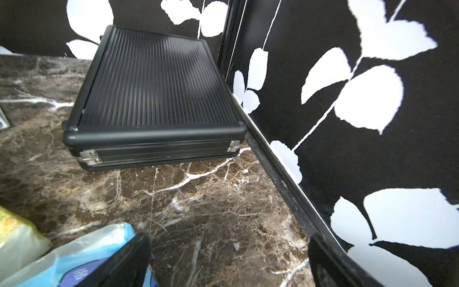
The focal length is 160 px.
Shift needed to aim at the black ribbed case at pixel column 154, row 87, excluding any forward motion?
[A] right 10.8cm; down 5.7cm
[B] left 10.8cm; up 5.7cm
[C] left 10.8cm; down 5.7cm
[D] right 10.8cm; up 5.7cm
B
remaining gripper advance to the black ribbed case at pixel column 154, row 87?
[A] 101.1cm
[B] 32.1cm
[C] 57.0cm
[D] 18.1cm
D
